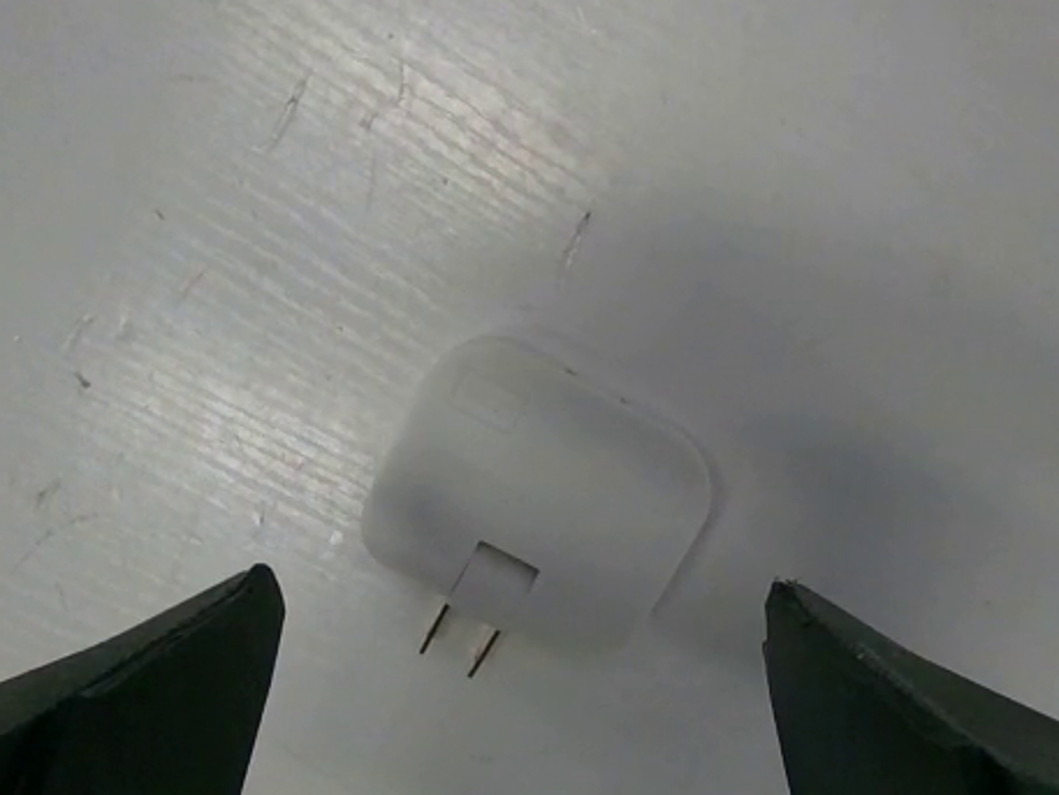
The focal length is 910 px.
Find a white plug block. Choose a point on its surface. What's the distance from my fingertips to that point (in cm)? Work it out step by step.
Where the fingertips would meet: at (519, 598), depth ≈ 14.9 cm
White plug block: at (536, 497), depth ≈ 18.9 cm
Ahead = object depth − fingertip depth = 18.9 − 14.9 = 4.0 cm
Right of the fingertips ≈ 0.2 cm
Down from the fingertips ≈ -1.6 cm
Straight-line distance = √(ahead² + right² + down²) = √(4.0² + 0.2² + (-1.6)²) = 4.3 cm
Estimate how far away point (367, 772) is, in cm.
22.3
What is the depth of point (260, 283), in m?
0.194
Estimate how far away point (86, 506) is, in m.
0.207
